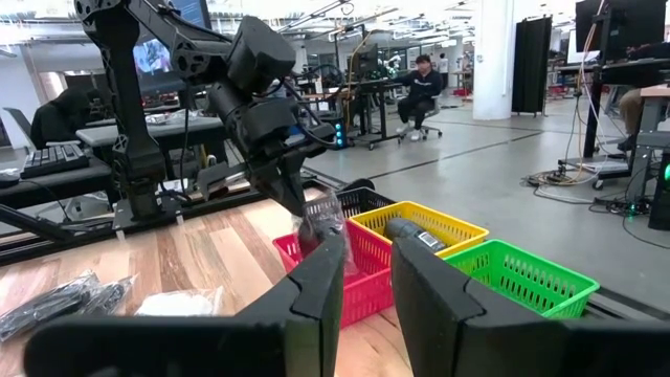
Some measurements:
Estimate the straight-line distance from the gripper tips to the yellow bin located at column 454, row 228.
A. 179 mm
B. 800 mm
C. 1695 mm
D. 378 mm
D

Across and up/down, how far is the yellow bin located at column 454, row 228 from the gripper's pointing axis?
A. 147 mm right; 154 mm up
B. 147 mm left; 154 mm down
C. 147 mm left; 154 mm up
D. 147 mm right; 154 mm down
D

